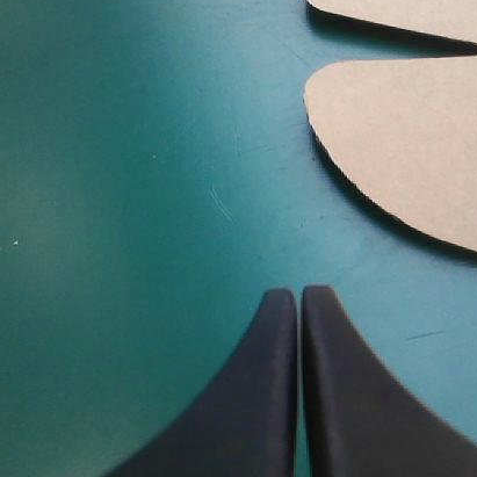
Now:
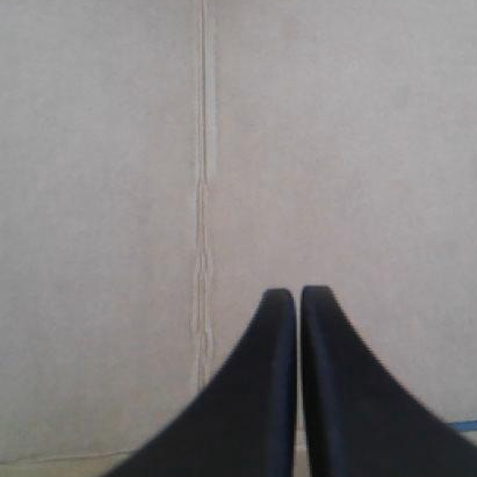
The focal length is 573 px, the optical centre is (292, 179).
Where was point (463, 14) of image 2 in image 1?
out of view
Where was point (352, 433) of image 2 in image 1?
on the gripper
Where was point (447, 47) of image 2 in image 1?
out of view
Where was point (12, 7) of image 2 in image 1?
out of view
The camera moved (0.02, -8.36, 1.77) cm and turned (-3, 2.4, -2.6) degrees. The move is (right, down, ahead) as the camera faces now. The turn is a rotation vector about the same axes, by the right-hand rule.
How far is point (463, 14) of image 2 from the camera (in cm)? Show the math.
In image 1: out of view, so can't triangulate
Depth by eye ≈ 30.4 cm
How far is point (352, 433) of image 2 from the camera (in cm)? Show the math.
In image 1: it moves with the camera, so can't triangulate
Depth by eye ≈ 6.8 cm
